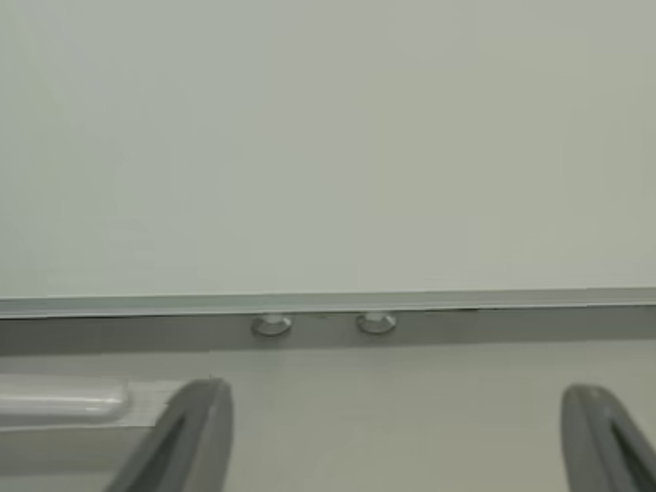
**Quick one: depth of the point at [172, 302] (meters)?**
0.711 meters

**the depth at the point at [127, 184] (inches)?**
25.4 inches

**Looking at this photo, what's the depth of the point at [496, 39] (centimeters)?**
60.2 centimeters

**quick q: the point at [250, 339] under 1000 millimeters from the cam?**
Yes

